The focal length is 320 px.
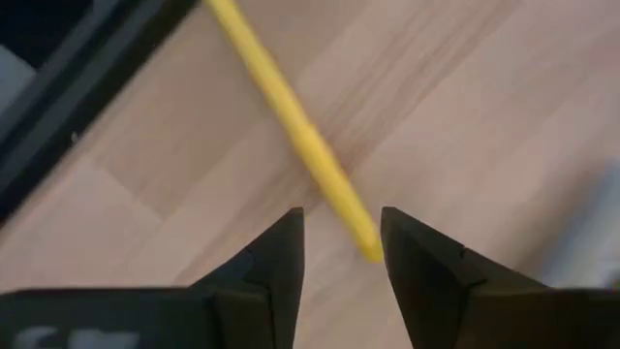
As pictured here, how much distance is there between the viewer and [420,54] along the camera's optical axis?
13.5 centimetres

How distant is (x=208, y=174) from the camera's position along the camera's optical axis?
13.9 cm

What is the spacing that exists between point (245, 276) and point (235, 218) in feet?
0.28

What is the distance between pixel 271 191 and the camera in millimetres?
141

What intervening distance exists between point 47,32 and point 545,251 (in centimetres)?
24.0

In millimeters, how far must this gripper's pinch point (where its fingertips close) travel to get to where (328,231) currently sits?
38

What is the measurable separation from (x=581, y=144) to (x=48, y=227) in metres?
0.25

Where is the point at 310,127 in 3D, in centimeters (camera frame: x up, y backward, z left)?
(1.9, -13.1, 0.0)

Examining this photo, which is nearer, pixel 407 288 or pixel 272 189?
pixel 407 288

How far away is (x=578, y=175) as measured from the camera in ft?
0.48

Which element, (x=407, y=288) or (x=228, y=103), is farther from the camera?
(x=228, y=103)

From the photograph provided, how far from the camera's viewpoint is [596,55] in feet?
0.46

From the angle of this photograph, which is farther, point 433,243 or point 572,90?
point 572,90

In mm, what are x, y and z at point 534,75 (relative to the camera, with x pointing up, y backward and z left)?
(44, -139, -101)

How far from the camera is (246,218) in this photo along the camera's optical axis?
143 millimetres

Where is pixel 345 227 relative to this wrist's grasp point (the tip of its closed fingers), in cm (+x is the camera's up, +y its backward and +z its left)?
(-0.6, -3.7, -0.6)

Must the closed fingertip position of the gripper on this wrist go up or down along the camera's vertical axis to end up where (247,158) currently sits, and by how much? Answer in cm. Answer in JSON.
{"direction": "up", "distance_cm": 2.5}

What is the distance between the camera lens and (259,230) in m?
0.14

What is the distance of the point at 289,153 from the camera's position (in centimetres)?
13.9

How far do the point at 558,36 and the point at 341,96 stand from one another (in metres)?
0.10

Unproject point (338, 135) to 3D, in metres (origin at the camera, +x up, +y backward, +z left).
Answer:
(0.017, -0.139, -0.013)

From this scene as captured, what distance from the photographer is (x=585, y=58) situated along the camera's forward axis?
0.14 metres

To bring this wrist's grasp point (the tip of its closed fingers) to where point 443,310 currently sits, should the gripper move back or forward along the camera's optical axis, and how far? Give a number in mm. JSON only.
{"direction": "back", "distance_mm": 41}

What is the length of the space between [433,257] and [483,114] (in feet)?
0.32

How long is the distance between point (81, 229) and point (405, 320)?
0.14 meters
